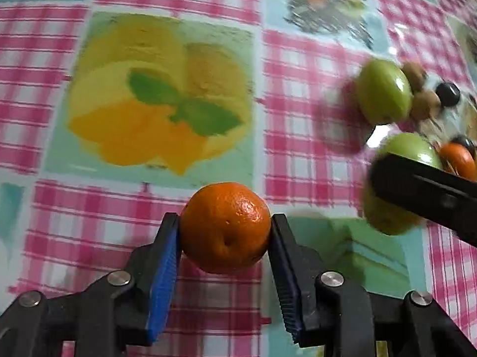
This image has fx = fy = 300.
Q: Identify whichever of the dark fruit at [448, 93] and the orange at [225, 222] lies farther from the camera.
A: dark fruit
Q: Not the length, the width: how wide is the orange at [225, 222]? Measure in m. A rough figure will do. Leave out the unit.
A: 0.03
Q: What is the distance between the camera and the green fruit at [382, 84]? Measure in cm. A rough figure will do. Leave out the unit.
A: 17
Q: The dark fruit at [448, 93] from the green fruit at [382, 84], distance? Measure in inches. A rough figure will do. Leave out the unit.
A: 4
